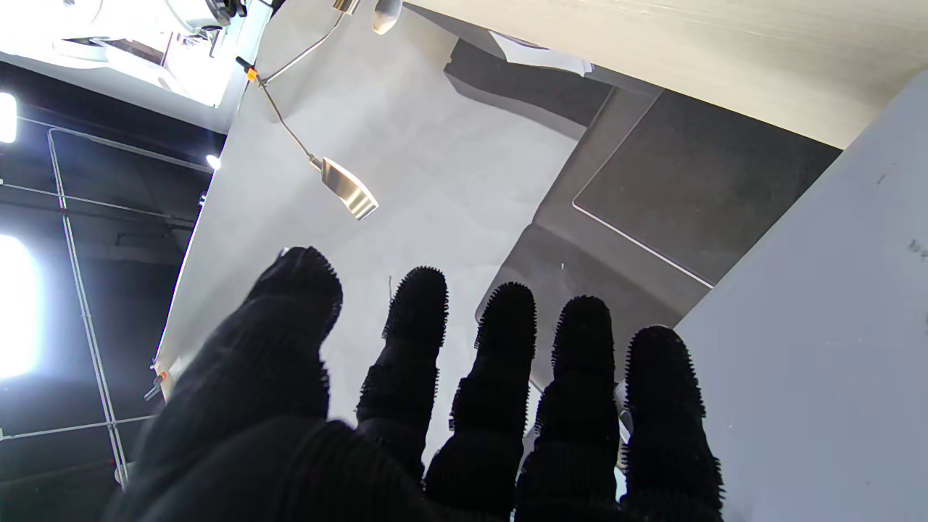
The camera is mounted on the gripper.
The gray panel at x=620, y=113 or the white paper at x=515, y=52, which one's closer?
The gray panel

